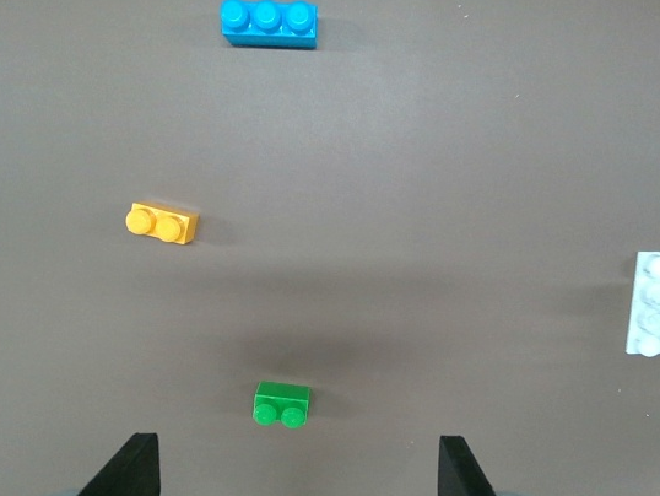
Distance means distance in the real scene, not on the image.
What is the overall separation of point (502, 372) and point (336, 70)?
0.41m

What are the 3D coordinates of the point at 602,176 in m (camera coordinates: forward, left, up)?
(0.543, -0.313, 0.082)

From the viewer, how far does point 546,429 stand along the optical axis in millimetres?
598

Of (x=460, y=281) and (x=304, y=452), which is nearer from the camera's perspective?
(x=460, y=281)

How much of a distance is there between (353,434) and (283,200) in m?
0.31

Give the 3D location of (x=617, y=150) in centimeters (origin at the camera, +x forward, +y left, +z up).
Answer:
(53.9, -32.6, 11.1)

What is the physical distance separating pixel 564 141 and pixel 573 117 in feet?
0.09

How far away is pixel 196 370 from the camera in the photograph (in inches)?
22.88

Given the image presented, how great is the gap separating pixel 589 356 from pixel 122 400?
58.7 cm

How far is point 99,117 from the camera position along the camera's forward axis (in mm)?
530

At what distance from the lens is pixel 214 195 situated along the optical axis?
0.55 m

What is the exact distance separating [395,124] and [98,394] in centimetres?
48.7

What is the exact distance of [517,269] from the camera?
562 millimetres

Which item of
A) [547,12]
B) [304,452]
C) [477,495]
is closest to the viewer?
[477,495]

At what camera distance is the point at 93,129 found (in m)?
0.53

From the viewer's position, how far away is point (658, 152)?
53.9 cm

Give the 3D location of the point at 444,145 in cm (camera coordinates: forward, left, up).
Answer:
(53.6, -12.8, 11.5)

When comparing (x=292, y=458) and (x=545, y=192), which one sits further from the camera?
(x=292, y=458)

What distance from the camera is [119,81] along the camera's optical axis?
20.61 inches

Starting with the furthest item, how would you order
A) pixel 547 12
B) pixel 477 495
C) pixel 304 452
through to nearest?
pixel 304 452 > pixel 547 12 > pixel 477 495

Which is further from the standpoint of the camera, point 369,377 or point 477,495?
point 369,377

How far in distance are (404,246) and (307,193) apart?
0.419 ft

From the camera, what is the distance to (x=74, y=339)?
57.4 centimetres
